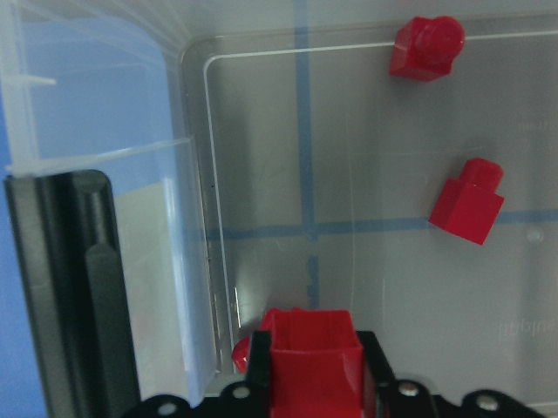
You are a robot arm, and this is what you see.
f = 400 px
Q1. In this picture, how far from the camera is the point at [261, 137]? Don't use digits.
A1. Thirty centimetres

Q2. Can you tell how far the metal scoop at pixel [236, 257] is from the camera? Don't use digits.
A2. Metal scoop not found

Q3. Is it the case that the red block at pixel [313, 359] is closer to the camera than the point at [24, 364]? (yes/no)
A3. Yes

